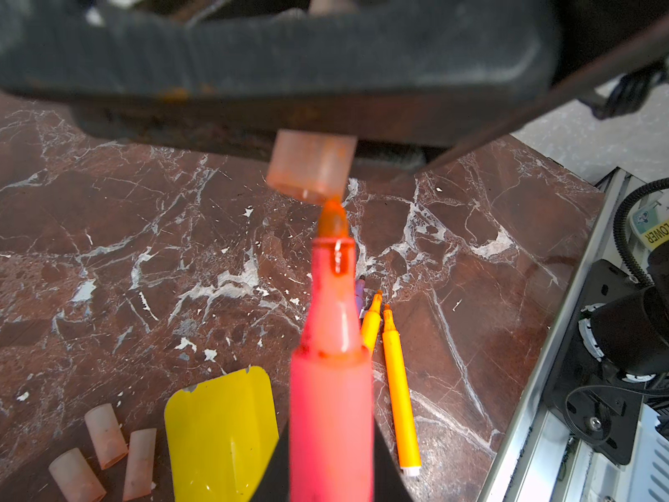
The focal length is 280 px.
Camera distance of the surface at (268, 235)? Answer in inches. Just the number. 12
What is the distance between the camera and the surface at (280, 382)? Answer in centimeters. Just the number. 23
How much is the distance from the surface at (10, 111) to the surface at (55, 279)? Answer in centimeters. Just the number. 24
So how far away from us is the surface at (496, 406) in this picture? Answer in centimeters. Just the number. 25
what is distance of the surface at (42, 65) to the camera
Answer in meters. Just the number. 0.04
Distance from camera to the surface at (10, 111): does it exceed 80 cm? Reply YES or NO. NO.
